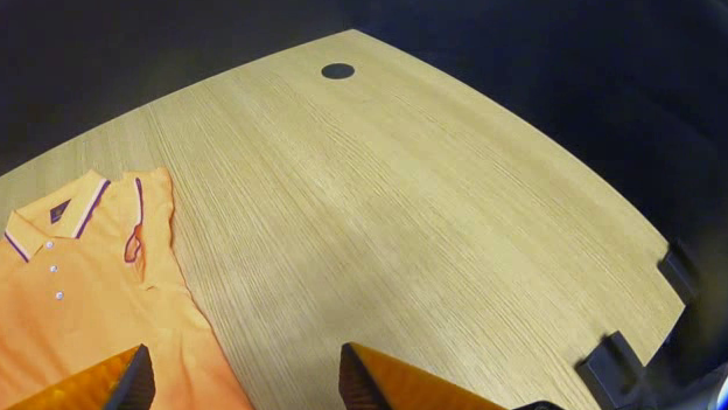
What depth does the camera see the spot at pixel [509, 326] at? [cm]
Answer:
29 centimeters
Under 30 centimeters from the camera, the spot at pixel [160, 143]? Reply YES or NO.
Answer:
NO
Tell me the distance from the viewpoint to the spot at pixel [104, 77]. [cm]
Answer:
43 centimeters
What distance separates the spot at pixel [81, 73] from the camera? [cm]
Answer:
40 centimeters
